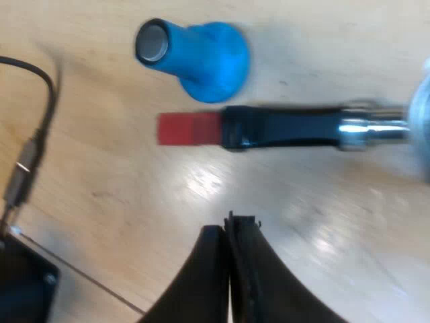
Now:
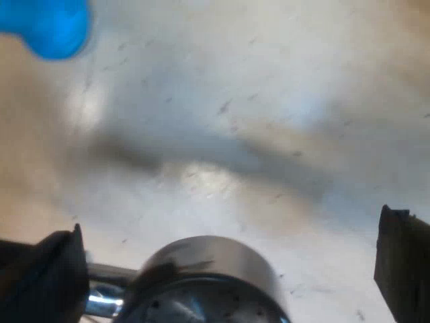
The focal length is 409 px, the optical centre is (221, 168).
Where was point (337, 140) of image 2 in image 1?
out of view
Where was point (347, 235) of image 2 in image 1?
out of view
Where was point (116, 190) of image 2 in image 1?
[269, 228]
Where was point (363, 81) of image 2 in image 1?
out of view
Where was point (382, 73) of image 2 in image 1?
out of view
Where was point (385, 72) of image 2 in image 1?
out of view
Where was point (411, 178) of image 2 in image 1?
out of view
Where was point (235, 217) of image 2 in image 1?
[420, 254]
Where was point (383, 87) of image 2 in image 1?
out of view
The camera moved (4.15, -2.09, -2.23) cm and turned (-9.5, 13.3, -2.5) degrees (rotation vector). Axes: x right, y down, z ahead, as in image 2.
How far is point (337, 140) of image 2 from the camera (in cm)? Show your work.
Match in image 1: out of view, so can't triangulate
Depth by eye ≈ 23.9 cm
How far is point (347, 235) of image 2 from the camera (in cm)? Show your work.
Match in image 1: out of view, so can't triangulate
Depth by eye ≈ 24.7 cm
